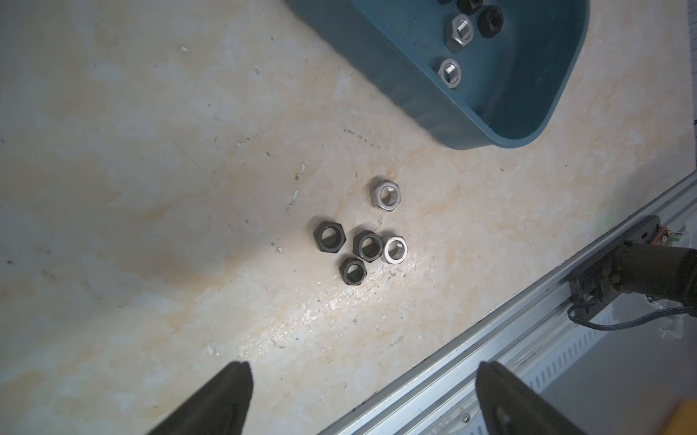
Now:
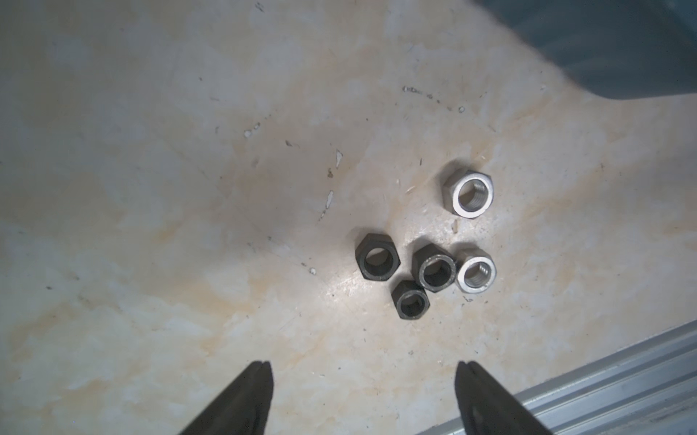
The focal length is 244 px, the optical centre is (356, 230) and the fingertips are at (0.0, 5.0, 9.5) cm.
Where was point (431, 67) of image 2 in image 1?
[360, 120]
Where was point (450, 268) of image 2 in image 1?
[379, 243]
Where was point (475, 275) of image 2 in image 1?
[395, 251]
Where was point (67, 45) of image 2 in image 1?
[106, 67]
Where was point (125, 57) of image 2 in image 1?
[152, 83]
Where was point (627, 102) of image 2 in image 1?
[463, 153]
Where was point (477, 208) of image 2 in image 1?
[392, 204]
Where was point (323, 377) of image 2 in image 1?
[283, 348]
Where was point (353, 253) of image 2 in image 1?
[312, 235]
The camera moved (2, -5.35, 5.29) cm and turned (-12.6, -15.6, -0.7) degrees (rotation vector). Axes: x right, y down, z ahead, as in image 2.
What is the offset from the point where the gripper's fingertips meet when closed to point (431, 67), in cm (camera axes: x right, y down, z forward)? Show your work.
Same point in image 1: (360, 120)
Lens distortion: small, but non-square pixels can throw off triangulation
Estimated depth ≈ 12.2 cm
Right of the camera ≈ 3.7 cm
Down from the camera ≈ -7.7 cm
From the fingertips = (right, down, depth) - fingertips = (3.7, -7.7, 12.2) - (0.0, 5.0, 9.5) = (3.7, -12.7, 2.7) cm
Between the fingers? no
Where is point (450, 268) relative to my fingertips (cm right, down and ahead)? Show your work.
Same point in image 1: (379, 243)
Lens distortion: small
With the camera's turn undone = (379, 243) rotated by (12.6, 15.6, 0.7) degrees = (451, 188)
Shift in y = 188 - 268 = -80 px
Pixels from centre = 188 - 230 = -42 px
Depth = (focal length × move down - pixels from centre × move ahead) / shift = (244 × (-5.35) - (-42) × 5.29) / (-80) = (-1305.4 - (-222.18)) / (-80) = -1083.22 / (-80) = 13.5 cm
Right of the camera = (x - centre x) × depth / focal length = (450 - 356) × 13.5 / 244 = 5.2 cm
Down from the camera = (y - centre y) × depth / focal length = (268 - 230) × 13.5 / 244 = 2.1 cm
From the fingertips = (right, down, depth) - fingertips = (5.2, 2.1, 13.5) - (0.0, 5.0, 9.5) = (5.2, -2.9, 4.0) cm
Between the fingers? no
